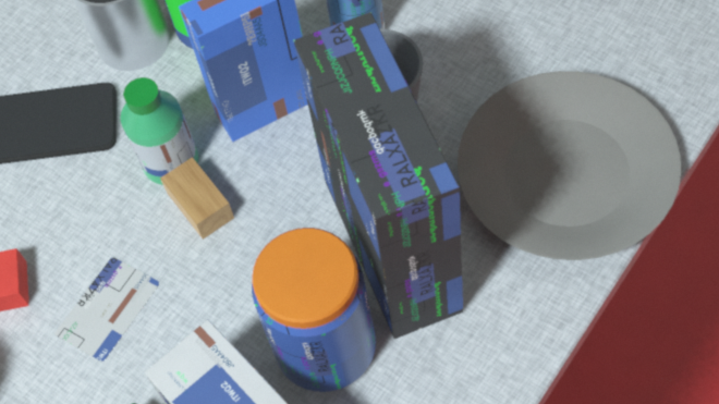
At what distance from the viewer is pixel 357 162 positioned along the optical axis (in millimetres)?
860

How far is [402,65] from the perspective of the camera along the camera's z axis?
1.100 m

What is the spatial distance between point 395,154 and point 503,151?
0.844ft

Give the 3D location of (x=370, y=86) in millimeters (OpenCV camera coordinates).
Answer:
(8, -84, 891)

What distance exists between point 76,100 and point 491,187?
40.4 centimetres

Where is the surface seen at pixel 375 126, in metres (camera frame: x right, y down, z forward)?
(0.011, -0.054, 0.874)

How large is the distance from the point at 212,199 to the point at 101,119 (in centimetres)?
15.7

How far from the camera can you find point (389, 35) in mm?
1077

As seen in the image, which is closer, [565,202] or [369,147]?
[369,147]

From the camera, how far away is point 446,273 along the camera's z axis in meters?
0.953

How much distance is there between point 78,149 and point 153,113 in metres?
0.131

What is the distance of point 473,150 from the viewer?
1.086 metres

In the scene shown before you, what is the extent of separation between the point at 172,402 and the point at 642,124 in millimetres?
481

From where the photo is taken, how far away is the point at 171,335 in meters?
1.042

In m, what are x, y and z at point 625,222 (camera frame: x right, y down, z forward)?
(0.228, 0.018, 1.044)

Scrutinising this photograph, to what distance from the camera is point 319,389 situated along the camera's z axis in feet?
3.262

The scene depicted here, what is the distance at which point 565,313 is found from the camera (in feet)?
3.349

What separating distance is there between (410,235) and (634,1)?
43.0cm

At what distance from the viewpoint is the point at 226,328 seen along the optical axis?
1.041m
